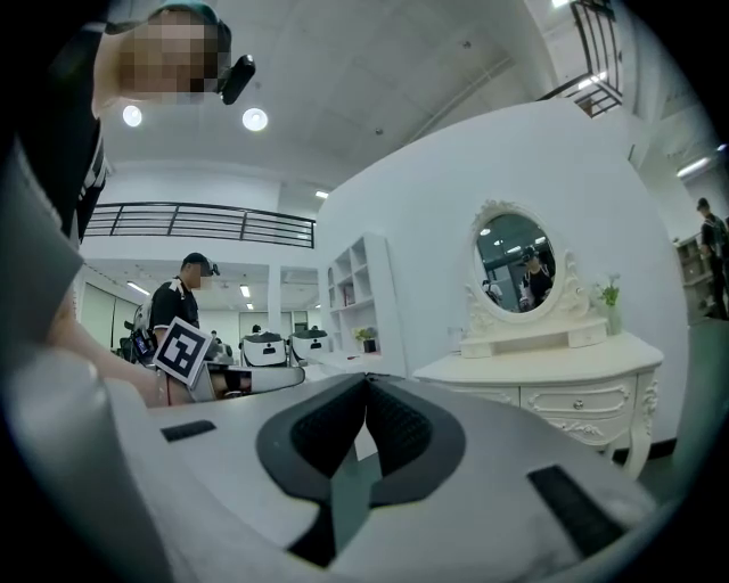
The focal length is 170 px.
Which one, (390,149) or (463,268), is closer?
(463,268)

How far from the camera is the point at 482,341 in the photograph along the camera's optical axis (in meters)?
0.77

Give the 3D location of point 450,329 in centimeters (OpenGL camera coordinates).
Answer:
(53.6, -27.0, -100.0)

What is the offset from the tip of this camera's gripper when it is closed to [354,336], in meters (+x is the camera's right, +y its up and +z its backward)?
(-0.097, -0.433, -1.527)

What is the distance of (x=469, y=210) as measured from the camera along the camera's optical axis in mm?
995

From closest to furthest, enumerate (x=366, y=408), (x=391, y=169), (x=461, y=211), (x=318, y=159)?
(x=366, y=408) → (x=461, y=211) → (x=391, y=169) → (x=318, y=159)

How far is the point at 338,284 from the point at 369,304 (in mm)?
548

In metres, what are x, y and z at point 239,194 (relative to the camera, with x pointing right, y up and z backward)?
(-3.098, 2.288, -3.371)

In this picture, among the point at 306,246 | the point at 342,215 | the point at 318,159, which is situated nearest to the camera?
the point at 342,215

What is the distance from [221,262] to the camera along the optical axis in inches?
101.68

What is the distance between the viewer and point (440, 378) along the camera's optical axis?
67.6 centimetres

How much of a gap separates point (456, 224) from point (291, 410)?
1.32 m

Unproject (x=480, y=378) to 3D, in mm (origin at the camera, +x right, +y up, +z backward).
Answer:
(447, -359, -549)

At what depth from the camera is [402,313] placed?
1.50 m

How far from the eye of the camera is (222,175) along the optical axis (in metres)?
3.18

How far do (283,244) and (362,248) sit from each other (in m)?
2.39

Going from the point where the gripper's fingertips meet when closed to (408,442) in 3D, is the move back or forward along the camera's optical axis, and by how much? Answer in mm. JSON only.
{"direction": "back", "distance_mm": 44}

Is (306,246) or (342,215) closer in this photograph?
(342,215)

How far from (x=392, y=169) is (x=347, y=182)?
1.10m

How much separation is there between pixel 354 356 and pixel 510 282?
1.36m

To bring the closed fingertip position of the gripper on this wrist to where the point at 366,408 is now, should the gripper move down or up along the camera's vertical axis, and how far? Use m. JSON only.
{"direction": "down", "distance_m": 0.028}

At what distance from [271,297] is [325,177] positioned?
12.526 feet

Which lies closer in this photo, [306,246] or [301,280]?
[306,246]

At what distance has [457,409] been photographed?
0.06 metres

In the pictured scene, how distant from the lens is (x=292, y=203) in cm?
433.5

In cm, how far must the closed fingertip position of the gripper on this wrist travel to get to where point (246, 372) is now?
16.2

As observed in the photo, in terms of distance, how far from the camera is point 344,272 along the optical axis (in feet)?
6.63
